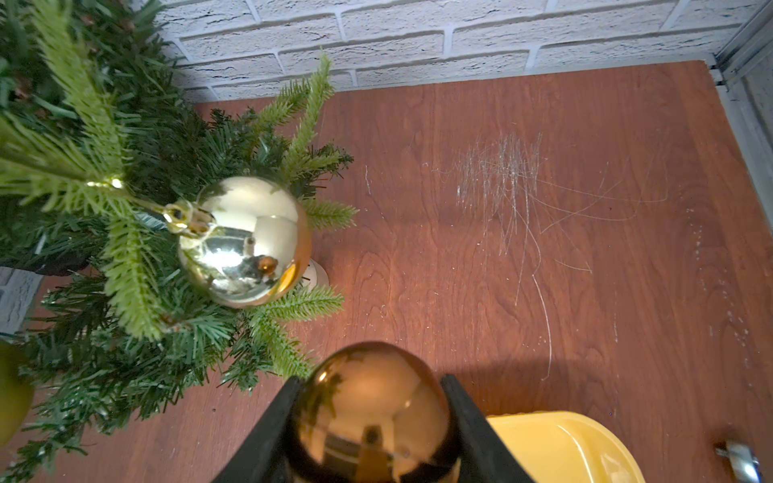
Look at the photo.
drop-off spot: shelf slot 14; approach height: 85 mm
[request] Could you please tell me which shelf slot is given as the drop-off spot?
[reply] The drop-off spot is shelf slot 14.
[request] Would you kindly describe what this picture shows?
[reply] A gripper holds a shiny copper-coloured ball over a reddish-brown wooden surface, beside an artificial Christmas tree with a gold ornament and a yellow object, with a white brick-patterned wall behind.
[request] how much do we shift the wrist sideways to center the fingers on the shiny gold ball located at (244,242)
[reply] Left: 5.3 cm
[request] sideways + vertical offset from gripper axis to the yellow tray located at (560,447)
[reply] Right: 19.7 cm, then down: 22.7 cm
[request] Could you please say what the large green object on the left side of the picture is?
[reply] It appears to be an artificial Christmas tree.
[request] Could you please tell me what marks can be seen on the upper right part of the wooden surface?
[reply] There is a cluster of thin, pale scratches on the wood.
